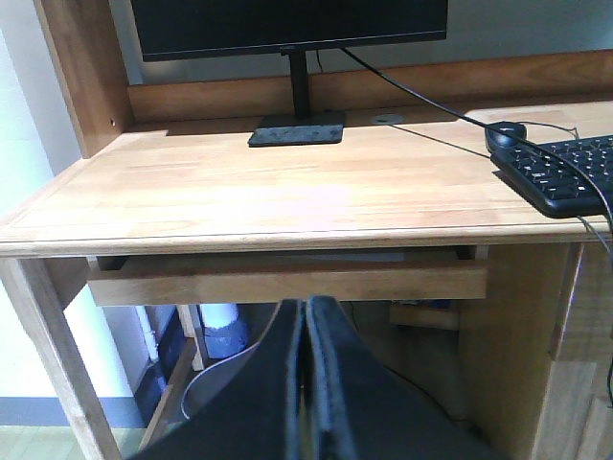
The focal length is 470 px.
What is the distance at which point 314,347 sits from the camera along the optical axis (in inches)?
4.03

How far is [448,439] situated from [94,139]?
93.4 centimetres

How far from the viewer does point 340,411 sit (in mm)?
70

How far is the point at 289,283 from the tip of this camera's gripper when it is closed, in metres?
0.500

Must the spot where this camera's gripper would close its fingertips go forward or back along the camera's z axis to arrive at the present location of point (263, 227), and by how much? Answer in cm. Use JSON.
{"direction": "forward", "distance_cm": 48.4}

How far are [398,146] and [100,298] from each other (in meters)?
0.522

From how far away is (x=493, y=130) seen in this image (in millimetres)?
738

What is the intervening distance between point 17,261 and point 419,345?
1.194 metres

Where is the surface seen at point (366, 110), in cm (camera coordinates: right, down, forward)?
(12.3, -22.2, 101.3)

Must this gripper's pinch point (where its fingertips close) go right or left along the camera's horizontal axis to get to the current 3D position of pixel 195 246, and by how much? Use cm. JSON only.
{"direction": "left", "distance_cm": 13.9}

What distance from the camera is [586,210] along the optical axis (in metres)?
0.551

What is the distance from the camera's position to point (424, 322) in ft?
5.032

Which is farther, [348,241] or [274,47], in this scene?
[274,47]

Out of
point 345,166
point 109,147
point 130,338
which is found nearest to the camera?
point 345,166

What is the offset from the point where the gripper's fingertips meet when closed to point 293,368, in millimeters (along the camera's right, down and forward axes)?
(-3, -3, -37)

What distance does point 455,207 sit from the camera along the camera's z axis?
60.3cm

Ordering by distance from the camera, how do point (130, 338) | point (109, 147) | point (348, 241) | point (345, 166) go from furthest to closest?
point (130, 338)
point (109, 147)
point (345, 166)
point (348, 241)

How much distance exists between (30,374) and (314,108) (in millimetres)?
975

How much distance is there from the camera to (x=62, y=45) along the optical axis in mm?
809

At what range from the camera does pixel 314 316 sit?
106mm

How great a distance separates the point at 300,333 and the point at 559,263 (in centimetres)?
63.2

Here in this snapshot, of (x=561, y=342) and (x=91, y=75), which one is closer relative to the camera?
(x=561, y=342)

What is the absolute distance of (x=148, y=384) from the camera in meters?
1.273

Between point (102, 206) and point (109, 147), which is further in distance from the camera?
point (109, 147)

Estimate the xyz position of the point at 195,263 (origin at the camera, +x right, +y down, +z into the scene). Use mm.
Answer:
(-155, 67, 645)

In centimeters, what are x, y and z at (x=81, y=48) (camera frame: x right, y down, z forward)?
(-41.6, -30.3, 86.8)

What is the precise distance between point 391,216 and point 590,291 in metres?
0.275
